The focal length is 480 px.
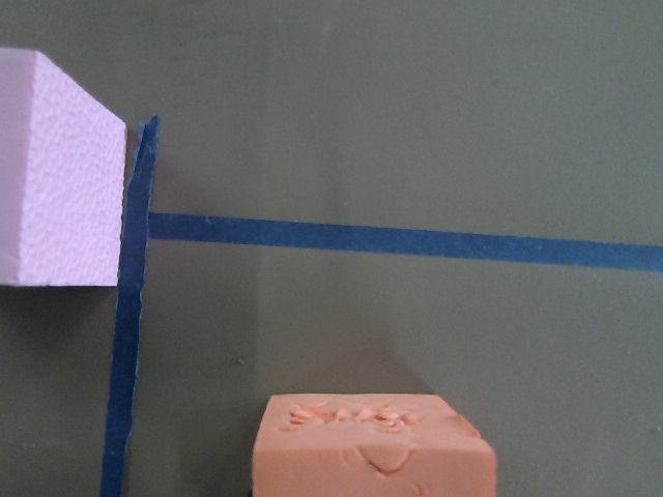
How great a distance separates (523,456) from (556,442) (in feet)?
0.046

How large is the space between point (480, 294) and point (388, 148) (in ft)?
0.217

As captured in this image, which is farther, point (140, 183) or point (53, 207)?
point (140, 183)

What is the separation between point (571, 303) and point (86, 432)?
18.8 centimetres

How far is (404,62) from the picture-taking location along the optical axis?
188 millimetres

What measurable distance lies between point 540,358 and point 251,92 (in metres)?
0.151

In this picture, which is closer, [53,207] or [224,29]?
[53,207]

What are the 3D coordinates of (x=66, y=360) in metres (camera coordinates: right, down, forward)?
(-0.096, 0.040, 0.175)

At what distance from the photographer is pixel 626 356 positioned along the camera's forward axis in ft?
0.610

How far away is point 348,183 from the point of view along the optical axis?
184mm

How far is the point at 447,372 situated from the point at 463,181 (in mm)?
73

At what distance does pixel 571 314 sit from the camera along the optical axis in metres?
0.186

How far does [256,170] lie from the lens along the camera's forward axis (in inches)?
7.19

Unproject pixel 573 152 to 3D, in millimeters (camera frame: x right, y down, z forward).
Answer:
(95, -39, 189)

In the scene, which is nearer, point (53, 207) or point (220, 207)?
point (53, 207)

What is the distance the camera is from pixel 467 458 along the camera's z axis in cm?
12.2

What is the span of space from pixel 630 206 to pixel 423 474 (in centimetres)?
13.8

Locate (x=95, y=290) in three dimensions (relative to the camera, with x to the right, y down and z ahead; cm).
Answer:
(-8.7, 1.5, 17.7)

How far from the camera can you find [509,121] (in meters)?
0.189

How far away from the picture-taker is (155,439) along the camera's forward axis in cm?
17.5

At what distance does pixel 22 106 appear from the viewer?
120mm
